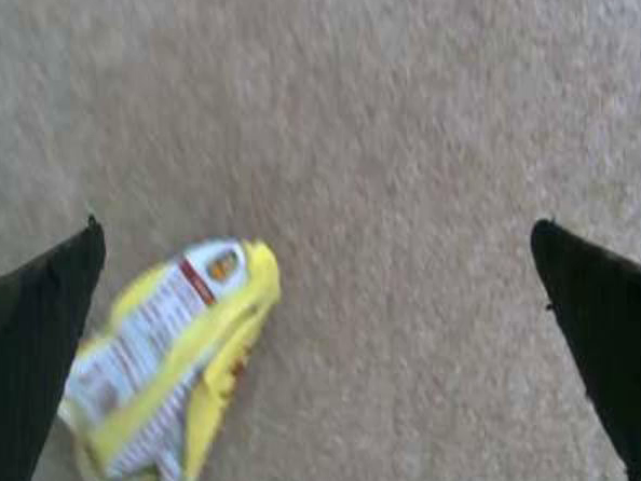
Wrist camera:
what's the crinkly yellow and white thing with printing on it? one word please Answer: packet
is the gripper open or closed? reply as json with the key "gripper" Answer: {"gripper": "open"}
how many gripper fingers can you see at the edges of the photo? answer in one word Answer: two
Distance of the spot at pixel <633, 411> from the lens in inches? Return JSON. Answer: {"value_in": 3.8}
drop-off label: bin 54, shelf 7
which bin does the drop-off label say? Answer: bin 54
